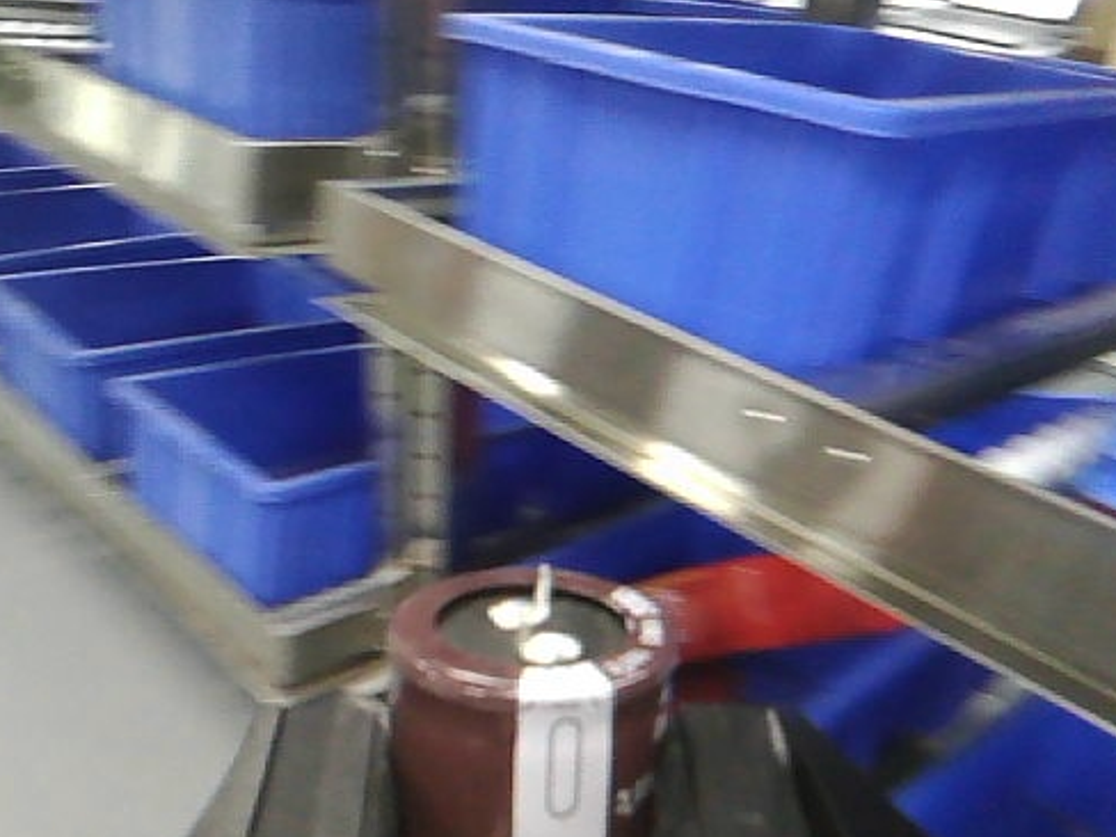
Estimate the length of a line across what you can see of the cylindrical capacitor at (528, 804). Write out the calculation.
True span ≈ 2.5 cm
Edges: (401, 804), (648, 804)
Span in the image = 648 - 401 = 247 px
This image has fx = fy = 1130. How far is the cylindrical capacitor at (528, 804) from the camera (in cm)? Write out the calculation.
Depth = focal length · true span / span in the image = 1130 · 2.5 / 247 = 11.4 cm
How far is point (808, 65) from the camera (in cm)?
91.7
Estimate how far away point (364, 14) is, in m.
1.047
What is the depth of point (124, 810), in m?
1.446
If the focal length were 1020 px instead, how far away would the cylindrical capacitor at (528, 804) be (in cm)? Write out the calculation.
Depth = focal length · true span / span in the image = 1020 · 2.5 / 247 = 10.3 cm
